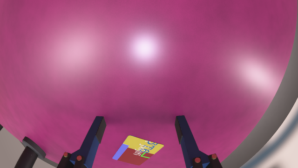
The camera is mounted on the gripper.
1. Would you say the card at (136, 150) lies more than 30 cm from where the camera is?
No.
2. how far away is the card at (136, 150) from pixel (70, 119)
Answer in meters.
Estimated: 0.106 m.
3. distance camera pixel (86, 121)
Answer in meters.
The depth is 0.128 m.
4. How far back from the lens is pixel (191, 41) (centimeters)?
Somewhere near 8.8 cm.
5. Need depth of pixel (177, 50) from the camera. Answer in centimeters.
9.2 cm from the camera.
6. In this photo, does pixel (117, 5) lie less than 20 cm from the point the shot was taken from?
Yes.
